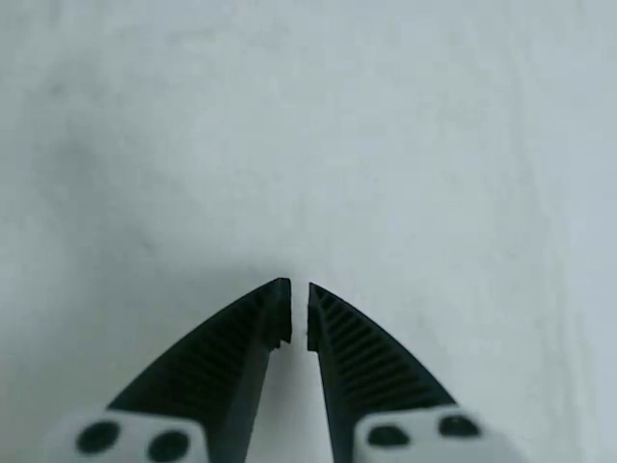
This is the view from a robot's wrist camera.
The distance between the lens and the surface at <488, 87> is 150 mm.
The camera depth at the surface at <349, 130> is 154 mm.
Relative to the camera, the surface at <446, 64> sits at a depth of 152 mm.
Between the surface at <405, 405> and the surface at <332, 165>, the object deeper in the scene is the surface at <332, 165>.
The surface at <102, 129> lies at roughly 159 mm from the camera.
Measured from the camera, the surface at <387, 180> is 152 mm away.
